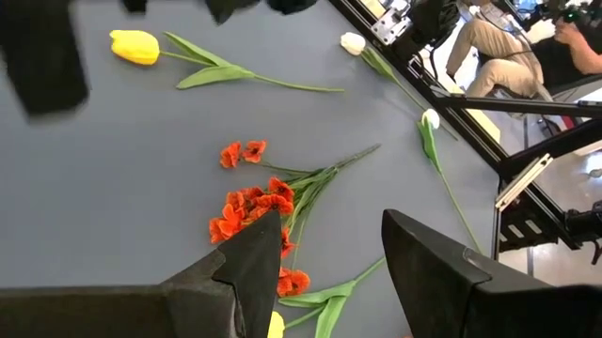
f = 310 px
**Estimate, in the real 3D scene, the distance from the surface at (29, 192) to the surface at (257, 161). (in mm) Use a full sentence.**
Measured in 3D, the distance from the surface at (29, 192) to the surface at (257, 161) is 206 millimeters.

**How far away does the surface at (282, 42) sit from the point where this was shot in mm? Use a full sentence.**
The surface at (282, 42) sits 500 millimeters from the camera.

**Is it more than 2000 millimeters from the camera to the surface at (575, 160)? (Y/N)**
Y

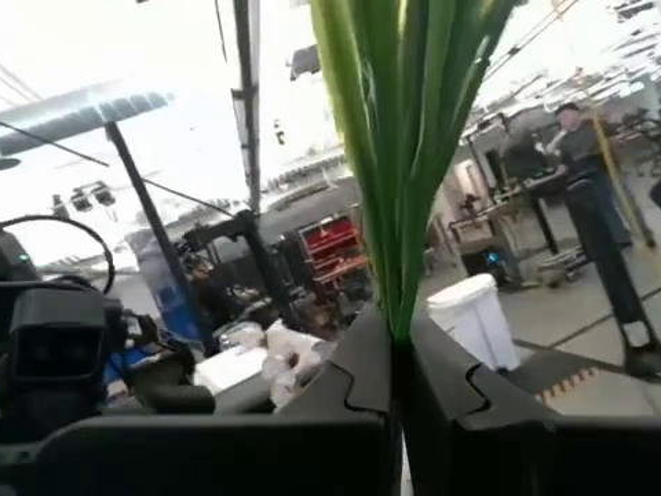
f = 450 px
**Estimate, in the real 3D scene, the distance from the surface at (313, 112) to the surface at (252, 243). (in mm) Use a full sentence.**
Measured in 3D, the distance from the surface at (313, 112) to the surface at (252, 243) is 3214 millimeters.

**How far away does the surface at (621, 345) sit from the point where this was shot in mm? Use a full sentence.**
The surface at (621, 345) sits 2523 millimeters from the camera.

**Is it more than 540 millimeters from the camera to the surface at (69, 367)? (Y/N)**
N

